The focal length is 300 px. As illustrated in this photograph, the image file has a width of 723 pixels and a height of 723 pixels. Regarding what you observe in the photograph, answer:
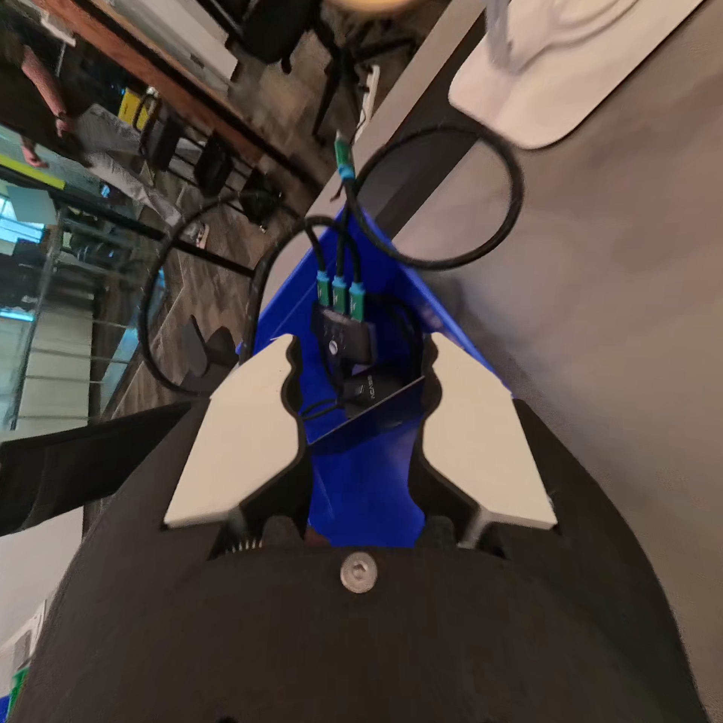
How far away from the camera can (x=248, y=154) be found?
2.220 meters

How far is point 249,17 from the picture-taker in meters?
1.303

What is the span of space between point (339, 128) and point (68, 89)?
171.3cm

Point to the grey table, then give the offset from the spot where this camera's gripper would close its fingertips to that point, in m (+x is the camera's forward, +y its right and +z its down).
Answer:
(586,352), offset (0.079, 0.164, 0.004)

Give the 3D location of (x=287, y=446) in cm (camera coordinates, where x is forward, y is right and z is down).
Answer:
(7.5, -1.8, 2.1)

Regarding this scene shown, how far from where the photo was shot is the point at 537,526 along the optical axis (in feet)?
0.194

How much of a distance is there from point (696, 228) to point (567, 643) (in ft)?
0.893

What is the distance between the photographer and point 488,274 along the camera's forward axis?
0.912 feet

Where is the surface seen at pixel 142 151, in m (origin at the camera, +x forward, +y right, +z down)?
(1.611, -1.161, -1.113)

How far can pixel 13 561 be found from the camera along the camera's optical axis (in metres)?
3.129

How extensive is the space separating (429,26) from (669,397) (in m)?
1.973

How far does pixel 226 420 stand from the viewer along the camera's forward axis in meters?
0.083

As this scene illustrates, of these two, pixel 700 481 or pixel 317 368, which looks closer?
pixel 700 481

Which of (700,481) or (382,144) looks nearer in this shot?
(700,481)

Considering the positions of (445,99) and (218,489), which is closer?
(218,489)

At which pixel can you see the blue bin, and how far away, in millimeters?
(360, 489), 323 millimeters

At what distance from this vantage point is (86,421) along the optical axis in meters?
4.015

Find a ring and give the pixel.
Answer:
(517, 193)

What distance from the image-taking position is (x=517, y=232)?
0.268m

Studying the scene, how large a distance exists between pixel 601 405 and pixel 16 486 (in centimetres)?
106.3
